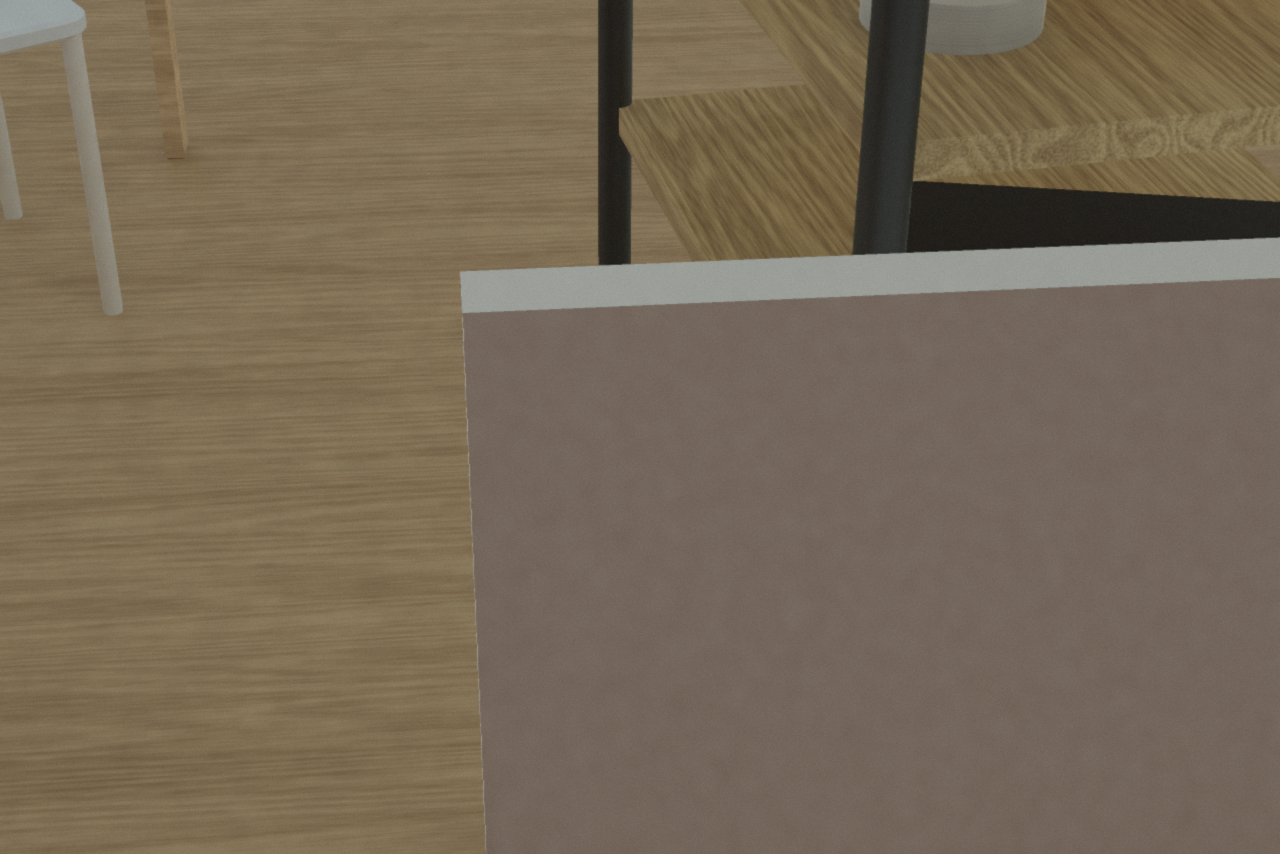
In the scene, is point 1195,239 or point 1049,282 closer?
point 1049,282

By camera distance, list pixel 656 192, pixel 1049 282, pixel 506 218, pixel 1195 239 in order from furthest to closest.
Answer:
pixel 506 218 → pixel 656 192 → pixel 1195 239 → pixel 1049 282

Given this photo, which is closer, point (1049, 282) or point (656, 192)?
point (1049, 282)

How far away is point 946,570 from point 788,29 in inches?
12.21

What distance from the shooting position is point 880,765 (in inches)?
21.40

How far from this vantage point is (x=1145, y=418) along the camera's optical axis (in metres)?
0.489

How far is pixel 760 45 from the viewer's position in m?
3.799

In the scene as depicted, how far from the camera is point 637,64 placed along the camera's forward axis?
3.714 meters

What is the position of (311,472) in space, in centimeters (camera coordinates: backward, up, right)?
(-256.3, -5.9, -42.7)

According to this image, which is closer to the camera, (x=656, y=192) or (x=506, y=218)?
(x=656, y=192)

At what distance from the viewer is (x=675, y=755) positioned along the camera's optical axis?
0.533m

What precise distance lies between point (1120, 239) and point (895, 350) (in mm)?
402

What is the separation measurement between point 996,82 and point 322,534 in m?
1.837

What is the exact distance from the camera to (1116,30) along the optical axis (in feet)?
2.459

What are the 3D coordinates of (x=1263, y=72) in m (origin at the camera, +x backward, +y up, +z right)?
(-0.717, 0.129, 0.226)

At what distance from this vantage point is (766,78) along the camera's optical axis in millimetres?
3664

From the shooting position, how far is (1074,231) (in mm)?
847

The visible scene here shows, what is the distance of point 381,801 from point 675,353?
5.468 ft

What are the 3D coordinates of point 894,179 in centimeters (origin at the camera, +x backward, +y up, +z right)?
(-65.9, 8.3, 8.5)

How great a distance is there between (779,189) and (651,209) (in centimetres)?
224.1

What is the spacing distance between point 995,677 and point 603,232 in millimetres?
611

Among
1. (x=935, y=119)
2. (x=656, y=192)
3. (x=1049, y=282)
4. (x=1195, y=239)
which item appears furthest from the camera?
(x=656, y=192)

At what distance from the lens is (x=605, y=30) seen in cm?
103.8
